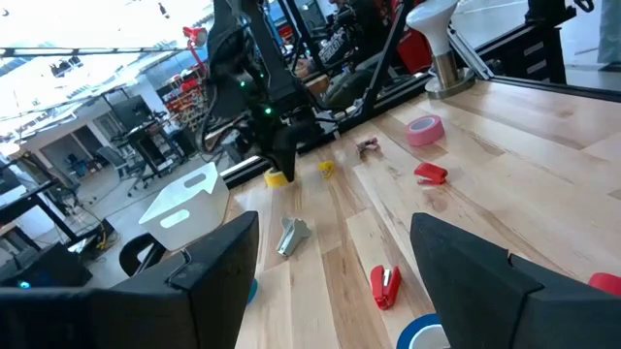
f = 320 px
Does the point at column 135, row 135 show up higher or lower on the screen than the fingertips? In the picture, the point at column 135, row 135 appears higher than the fingertips.
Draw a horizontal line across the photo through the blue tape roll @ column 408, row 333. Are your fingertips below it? No.
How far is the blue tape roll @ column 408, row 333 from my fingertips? Around 16.3 centimetres to the blue tape roll @ column 408, row 333.
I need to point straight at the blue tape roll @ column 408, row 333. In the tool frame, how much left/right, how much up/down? The sideways and vertical offset from the gripper's axis to the blue tape roll @ column 408, row 333 is 6.0 centimetres right and 12.9 centimetres down.
